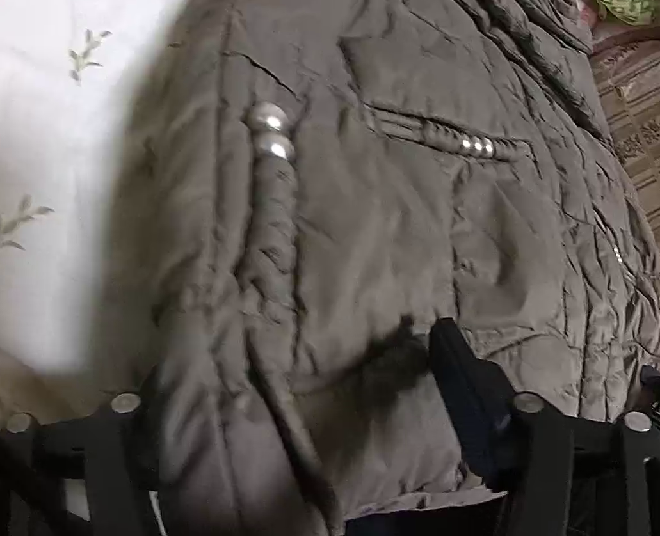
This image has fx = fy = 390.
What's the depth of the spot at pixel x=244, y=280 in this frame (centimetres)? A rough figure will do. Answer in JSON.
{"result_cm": 10}
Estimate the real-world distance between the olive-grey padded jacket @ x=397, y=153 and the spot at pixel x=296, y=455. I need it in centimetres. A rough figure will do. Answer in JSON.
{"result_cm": 11}
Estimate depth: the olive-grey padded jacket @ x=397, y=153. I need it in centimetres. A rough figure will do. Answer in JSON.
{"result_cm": 14}
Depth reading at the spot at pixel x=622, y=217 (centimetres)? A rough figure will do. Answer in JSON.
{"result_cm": 35}
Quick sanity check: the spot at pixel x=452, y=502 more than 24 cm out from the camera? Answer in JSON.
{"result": false}
